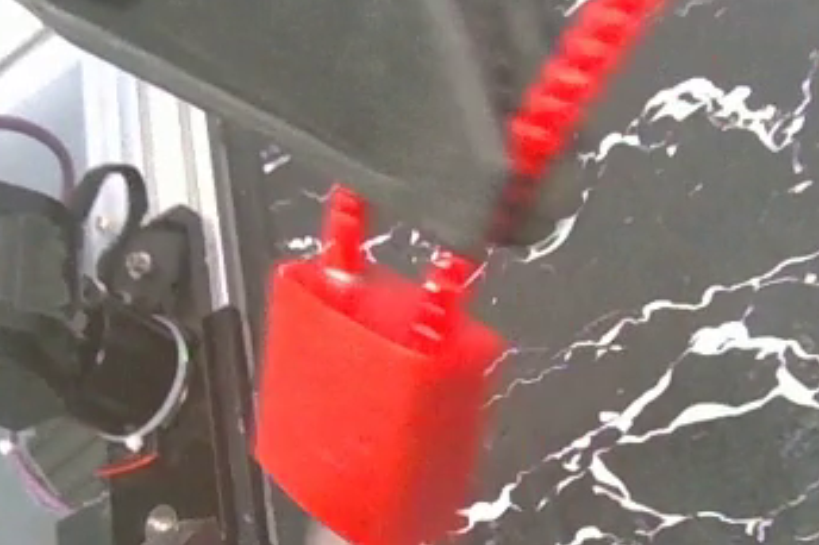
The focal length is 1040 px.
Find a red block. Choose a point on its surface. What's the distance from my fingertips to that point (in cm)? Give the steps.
Where the fingertips would meet: pixel (453, 540), depth ≈ 14.9 cm
Red block: pixel (377, 391), depth ≈ 12.9 cm
Ahead = object depth − fingertip depth = 12.9 − 14.9 = -2.0 cm
Right of the fingertips ≈ -0.9 cm
Down from the fingertips ≈ -2.1 cm
Straight-line distance = √(ahead² + right² + down²) = √((-2.0)² + (-0.9)² + (-2.1)²) = 3.0 cm
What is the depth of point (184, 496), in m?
0.485
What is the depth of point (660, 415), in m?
0.378
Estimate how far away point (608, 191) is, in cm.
42.0
